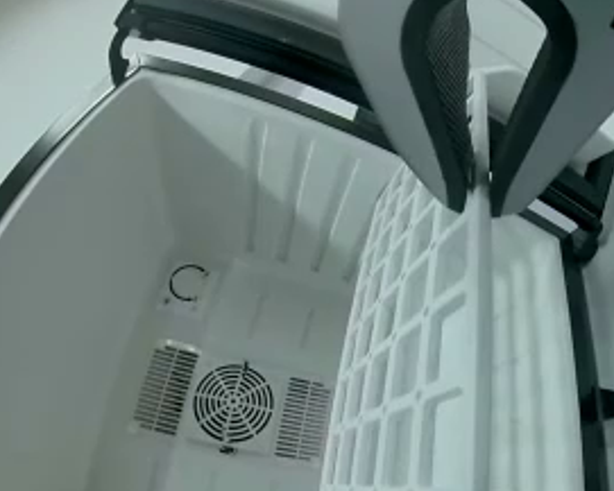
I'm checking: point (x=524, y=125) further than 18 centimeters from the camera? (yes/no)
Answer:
no
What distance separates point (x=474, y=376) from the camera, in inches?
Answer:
around 3.7 inches
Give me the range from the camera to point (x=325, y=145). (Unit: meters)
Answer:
around 0.305 meters
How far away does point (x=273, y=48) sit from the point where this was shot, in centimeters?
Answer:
around 26.6 centimeters
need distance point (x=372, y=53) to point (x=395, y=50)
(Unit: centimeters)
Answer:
around 0.7 centimeters
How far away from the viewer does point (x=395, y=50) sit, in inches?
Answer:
around 3.9 inches
